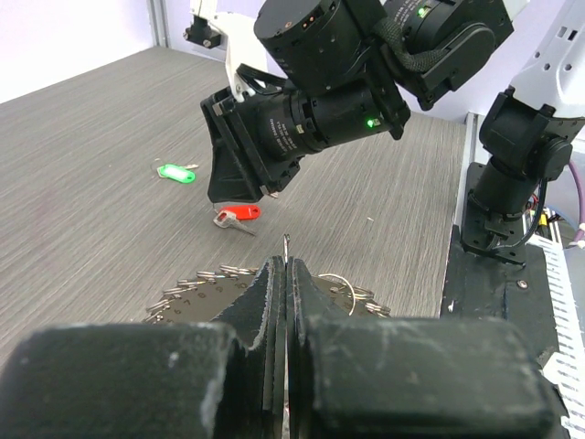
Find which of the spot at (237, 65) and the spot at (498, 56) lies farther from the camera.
the spot at (498, 56)
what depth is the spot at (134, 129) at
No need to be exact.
541 millimetres
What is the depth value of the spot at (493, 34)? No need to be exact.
228 millimetres
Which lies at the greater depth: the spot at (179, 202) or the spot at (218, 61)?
the spot at (218, 61)
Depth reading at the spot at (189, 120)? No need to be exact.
575 millimetres
